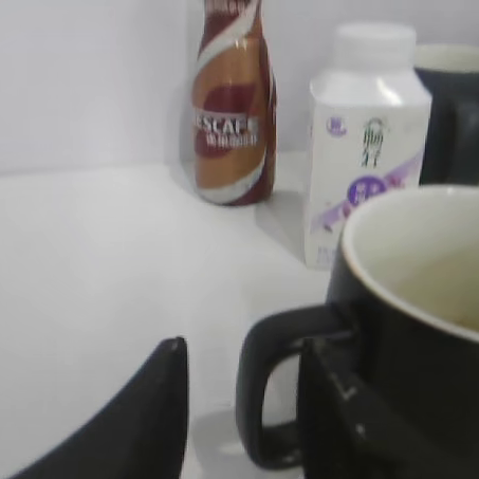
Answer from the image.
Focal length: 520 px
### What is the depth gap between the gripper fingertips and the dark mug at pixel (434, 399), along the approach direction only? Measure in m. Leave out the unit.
0.009

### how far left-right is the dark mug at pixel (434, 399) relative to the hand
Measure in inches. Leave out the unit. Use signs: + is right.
1.9

